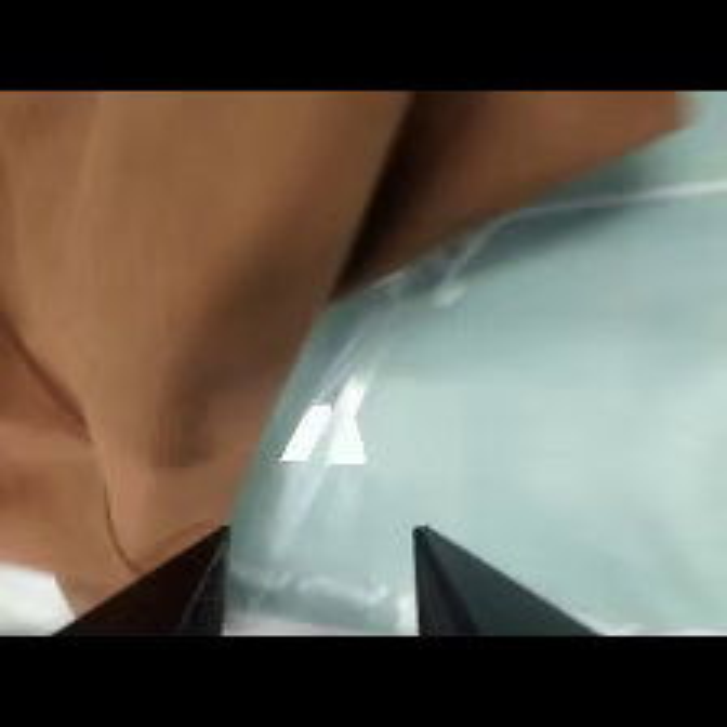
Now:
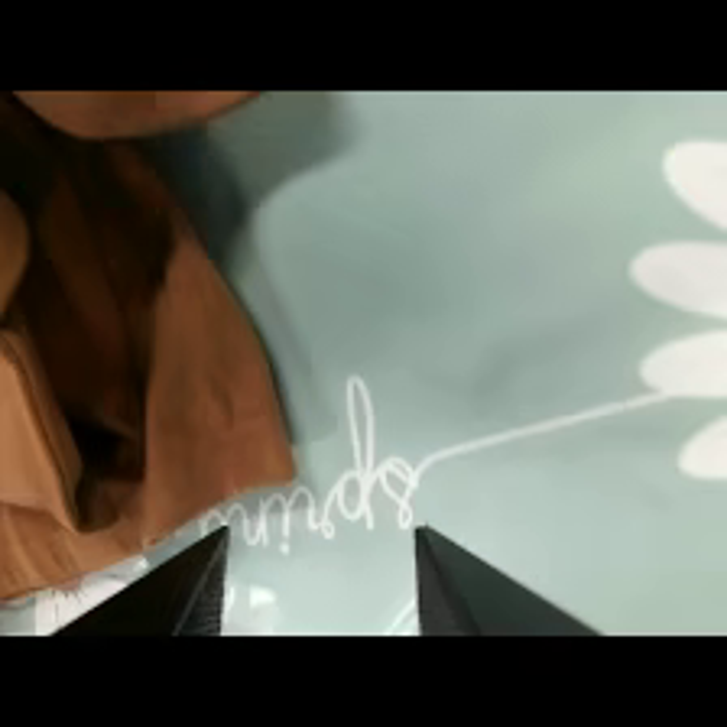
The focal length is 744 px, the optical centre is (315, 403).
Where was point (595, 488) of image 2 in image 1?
[689, 286]
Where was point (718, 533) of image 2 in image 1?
out of view
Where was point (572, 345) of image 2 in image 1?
out of view
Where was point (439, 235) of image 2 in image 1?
out of view
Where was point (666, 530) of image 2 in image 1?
out of view
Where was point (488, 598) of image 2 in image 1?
on the gripper
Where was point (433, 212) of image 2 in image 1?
out of view
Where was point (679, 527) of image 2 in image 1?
out of view
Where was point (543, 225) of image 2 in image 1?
out of view
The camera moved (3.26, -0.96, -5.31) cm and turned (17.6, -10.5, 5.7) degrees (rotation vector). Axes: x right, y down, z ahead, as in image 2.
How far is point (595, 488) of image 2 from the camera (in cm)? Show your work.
Same point in image 1: (689, 286)
Lens distortion: small
With the camera's turn undone = (689, 286) rotated by (-17.6, 10.5, -5.7) degrees = (871, 468)
Shift in x = 871 − 595 = 276 px
Pixels from centre = 871 − 315 = 556 px
Depth = (focal length × move right − pixels from centre × move ahead) / shift = (744 × 3.26 − 556 × (-5.31)) / 276 = (2425.44 − (-2952.36)) / 276 = 5377.8 / 276 = 19.5 cm
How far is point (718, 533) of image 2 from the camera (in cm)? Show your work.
Same point in image 1: out of view, so can't triangulate
Depth by eye ≈ 18.2 cm
